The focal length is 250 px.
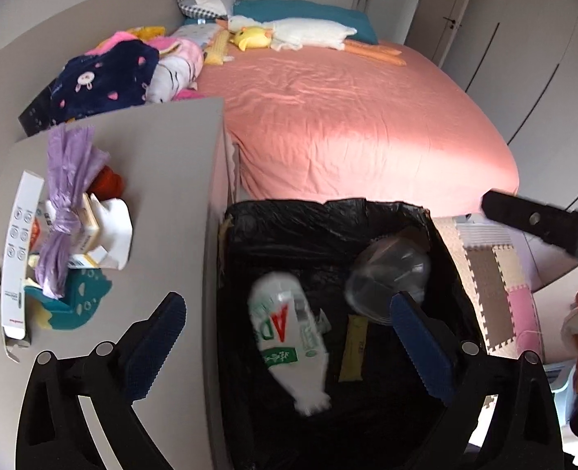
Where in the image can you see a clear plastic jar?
(385,277)

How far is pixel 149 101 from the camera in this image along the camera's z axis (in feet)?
1.602

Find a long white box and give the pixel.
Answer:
[17,252]

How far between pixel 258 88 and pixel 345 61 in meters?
0.630

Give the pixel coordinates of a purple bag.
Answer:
(63, 199)

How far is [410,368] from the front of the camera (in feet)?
1.289

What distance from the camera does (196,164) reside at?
0.248 meters

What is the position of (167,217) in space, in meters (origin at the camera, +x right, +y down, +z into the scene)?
(-0.112, -0.016, 0.213)

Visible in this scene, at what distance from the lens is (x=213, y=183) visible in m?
0.251

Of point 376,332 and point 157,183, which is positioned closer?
point 157,183

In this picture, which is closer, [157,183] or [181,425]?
[181,425]

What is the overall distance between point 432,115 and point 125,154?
46.37 inches

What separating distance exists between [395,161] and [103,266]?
0.904 m

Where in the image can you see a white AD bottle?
[288, 330]

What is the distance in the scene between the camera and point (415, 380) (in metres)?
0.379

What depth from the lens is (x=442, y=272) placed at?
0.316 metres

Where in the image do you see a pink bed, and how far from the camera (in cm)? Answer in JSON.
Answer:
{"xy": [350, 121], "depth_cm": 79.8}

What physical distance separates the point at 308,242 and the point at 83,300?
0.322 meters

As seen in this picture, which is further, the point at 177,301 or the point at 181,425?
the point at 181,425

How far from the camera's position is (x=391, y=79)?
3.453 ft

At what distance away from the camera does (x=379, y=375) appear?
1.292ft

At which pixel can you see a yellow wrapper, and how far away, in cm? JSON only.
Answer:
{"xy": [354, 346], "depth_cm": 41.5}

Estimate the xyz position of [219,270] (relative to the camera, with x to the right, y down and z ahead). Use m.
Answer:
(-0.083, 0.043, 0.291)
